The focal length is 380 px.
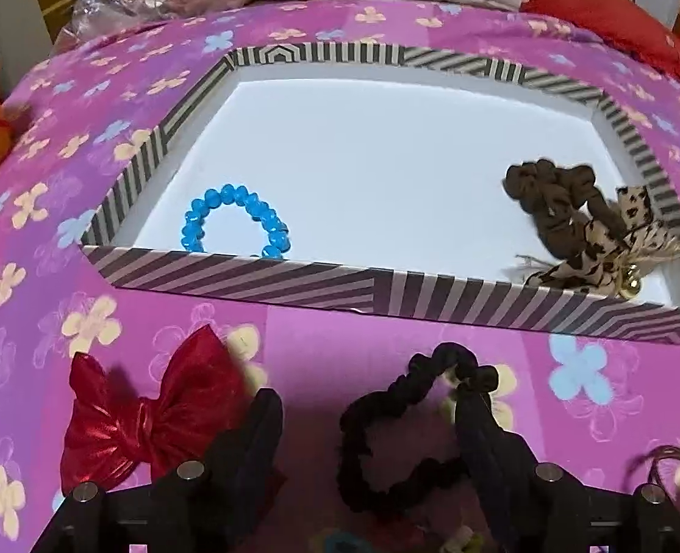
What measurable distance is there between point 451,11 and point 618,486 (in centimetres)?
57.9

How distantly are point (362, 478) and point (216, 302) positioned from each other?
104mm

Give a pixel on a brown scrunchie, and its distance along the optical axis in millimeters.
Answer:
[548,198], 178 millimeters

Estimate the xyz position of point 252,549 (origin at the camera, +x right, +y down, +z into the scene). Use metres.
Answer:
(-0.035, 0.100, 0.111)

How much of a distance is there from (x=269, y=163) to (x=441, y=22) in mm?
344

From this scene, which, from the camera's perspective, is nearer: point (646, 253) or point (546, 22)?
point (646, 253)

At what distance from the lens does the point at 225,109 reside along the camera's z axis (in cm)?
27.5

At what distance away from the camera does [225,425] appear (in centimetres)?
12.4

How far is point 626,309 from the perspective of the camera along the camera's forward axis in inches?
4.88

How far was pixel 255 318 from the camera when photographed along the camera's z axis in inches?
6.62

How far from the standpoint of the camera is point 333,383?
0.488ft

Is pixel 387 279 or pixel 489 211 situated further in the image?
pixel 489 211

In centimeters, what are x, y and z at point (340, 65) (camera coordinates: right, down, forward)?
(-0.3, -17.8, 28.1)

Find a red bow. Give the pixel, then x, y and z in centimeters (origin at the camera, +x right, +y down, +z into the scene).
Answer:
[152,417], at (-7.2, 5.1, 12.3)

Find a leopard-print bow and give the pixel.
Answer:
(598,253)

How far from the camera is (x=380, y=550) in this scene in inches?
4.20

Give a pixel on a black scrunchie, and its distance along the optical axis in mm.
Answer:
(402, 435), 135 mm

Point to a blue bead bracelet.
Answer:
(235, 221)

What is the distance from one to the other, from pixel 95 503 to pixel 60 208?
0.26 m

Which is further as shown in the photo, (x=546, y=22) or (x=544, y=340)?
(x=546, y=22)

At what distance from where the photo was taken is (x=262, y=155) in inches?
9.23

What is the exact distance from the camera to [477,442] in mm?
89
